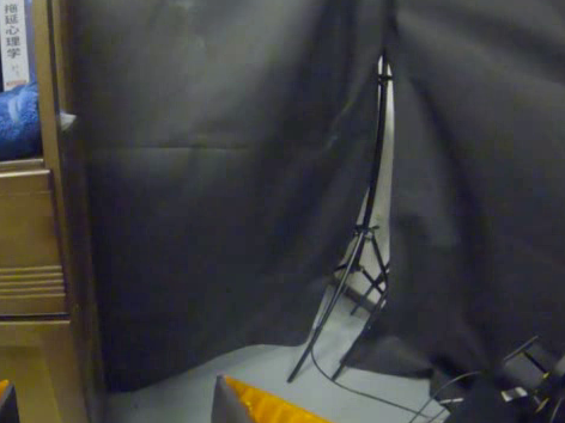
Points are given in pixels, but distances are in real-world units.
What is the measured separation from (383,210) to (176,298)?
25.90 inches

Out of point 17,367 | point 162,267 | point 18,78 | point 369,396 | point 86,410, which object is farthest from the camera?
point 369,396

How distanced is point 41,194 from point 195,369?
0.829 m

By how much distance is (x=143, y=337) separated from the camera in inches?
30.24

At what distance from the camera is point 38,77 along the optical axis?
0.798 ft

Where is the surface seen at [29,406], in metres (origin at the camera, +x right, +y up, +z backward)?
(-0.252, -0.248, -0.307)

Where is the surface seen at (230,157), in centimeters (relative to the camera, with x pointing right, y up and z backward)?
(-9.4, 11.7, -73.5)

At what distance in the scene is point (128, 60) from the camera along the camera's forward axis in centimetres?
60.8

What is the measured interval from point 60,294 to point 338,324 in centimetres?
106.4

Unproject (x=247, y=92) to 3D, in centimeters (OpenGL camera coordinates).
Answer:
(-5.1, 25.4, -71.0)

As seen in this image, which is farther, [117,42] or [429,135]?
[429,135]

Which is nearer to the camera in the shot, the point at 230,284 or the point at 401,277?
the point at 230,284

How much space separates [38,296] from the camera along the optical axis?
10.86 inches

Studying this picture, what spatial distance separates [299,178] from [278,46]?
12.26 inches

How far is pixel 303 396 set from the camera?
892 mm

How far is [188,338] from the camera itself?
33.15 inches

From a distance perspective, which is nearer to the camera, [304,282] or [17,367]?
[17,367]

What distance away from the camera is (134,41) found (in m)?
0.604

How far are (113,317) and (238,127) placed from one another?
0.501 metres

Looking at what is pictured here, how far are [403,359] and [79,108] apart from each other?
106.3 cm

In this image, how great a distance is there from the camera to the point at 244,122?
2.381ft

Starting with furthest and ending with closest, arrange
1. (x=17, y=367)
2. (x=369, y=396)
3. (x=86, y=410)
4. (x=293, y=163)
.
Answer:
(x=369, y=396) → (x=293, y=163) → (x=86, y=410) → (x=17, y=367)

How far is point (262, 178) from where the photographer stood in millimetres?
790
